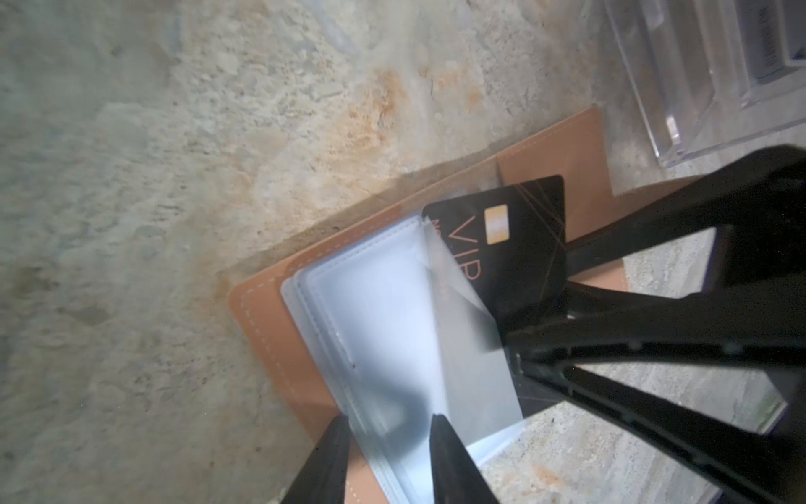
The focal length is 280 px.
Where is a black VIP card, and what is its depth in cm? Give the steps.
Location: (502, 228)
Opposite edges: (490, 190), (522, 325)
Apparent span = √((522 − 490)² + (325 − 190)²) = 139 px
Actual span ≈ 5.1 cm
Distance from the camera = focal length × actual span / apparent span = 280 × 5.1 / 139 = 10.3 cm
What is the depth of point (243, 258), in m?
0.079
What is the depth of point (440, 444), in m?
0.080
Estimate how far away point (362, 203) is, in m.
0.091
